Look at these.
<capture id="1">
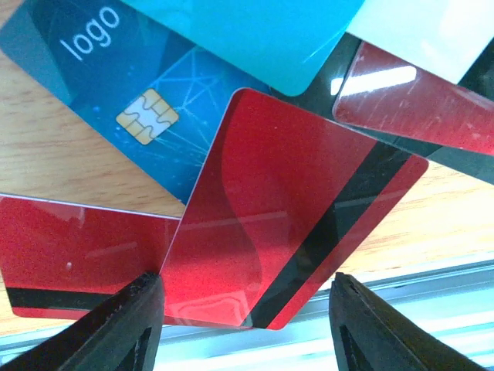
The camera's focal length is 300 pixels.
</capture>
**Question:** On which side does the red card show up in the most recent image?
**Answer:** right

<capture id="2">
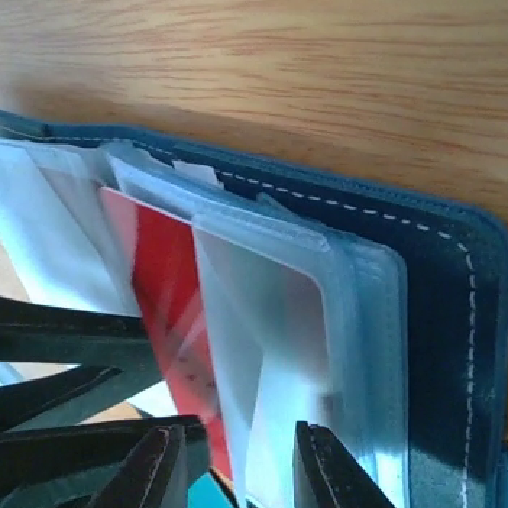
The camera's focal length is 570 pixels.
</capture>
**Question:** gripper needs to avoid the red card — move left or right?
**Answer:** right

